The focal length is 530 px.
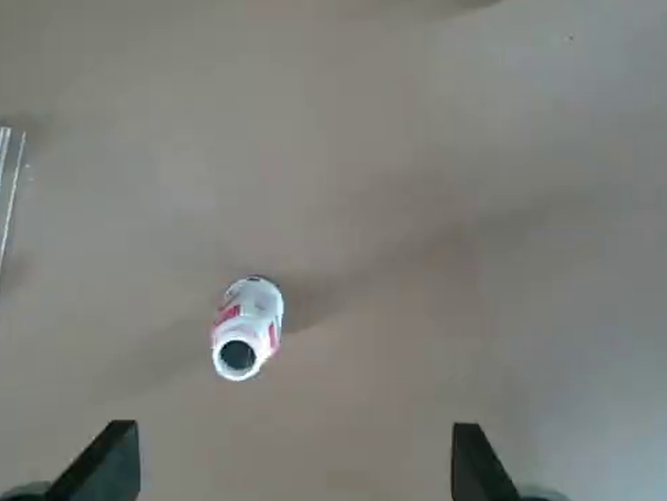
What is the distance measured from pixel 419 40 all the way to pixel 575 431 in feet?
1.65

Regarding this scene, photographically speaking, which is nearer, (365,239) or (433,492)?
(365,239)

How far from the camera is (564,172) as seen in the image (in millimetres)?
614

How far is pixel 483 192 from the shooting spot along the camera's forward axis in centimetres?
61.0

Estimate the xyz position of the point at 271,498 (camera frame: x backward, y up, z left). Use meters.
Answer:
(-0.631, -0.298, 0.075)

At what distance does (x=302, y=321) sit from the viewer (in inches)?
24.03

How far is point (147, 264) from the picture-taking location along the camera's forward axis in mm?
590

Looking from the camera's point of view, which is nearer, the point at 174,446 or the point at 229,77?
the point at 229,77

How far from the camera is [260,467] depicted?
2.052 ft

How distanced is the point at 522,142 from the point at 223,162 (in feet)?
1.10

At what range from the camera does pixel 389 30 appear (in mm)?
582

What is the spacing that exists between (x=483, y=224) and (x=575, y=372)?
0.712 feet

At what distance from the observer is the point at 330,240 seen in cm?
60.3

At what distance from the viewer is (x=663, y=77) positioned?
2.003ft

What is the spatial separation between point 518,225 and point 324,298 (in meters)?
0.24

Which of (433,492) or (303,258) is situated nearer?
(303,258)

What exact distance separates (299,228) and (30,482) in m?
0.43

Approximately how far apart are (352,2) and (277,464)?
0.53m

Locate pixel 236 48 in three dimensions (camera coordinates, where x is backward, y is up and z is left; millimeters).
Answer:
(-572, 217, 104)

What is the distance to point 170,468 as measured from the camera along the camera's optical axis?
24.29 inches

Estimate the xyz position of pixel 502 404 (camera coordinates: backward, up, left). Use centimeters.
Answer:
(-64.0, -18.6, -20.4)
